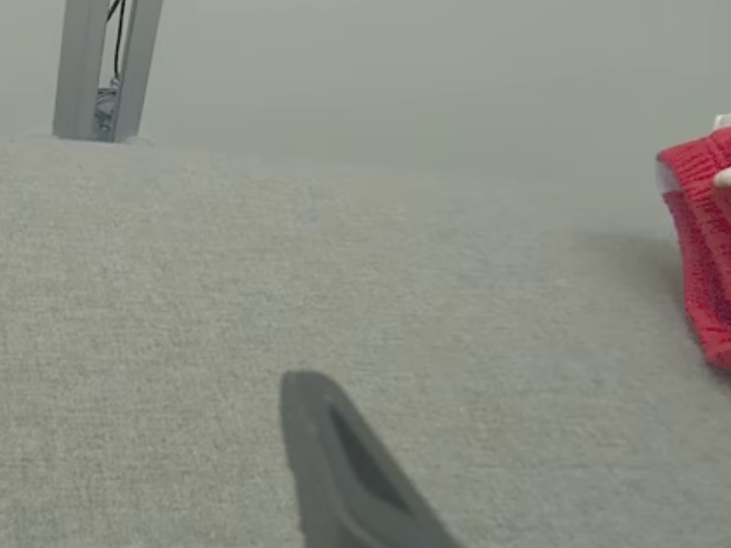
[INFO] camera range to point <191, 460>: 20.4cm
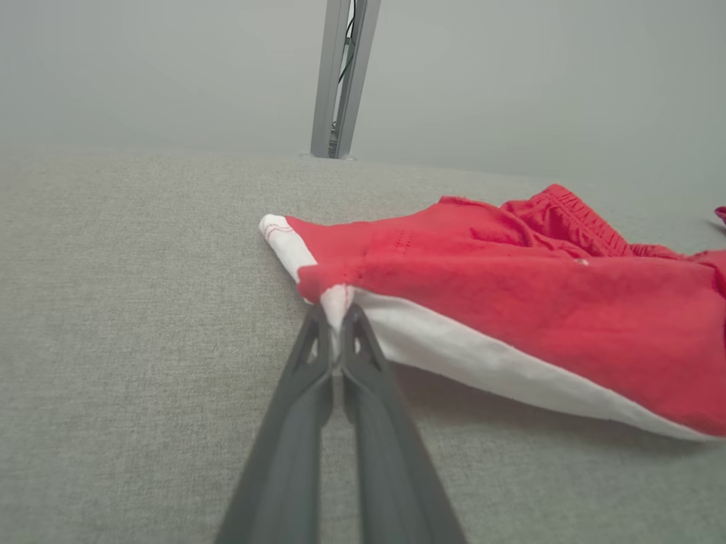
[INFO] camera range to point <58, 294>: 16.6cm
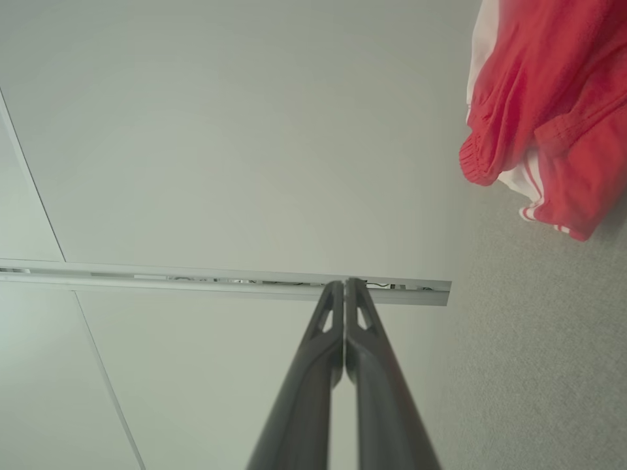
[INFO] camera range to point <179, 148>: 73.4cm
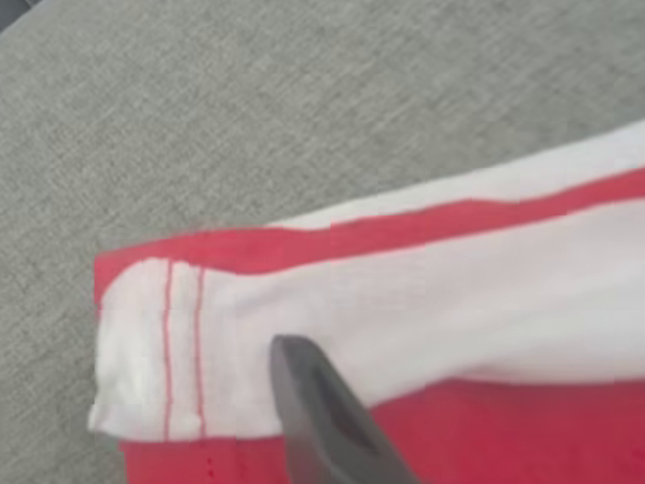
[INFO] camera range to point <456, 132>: 12.6cm
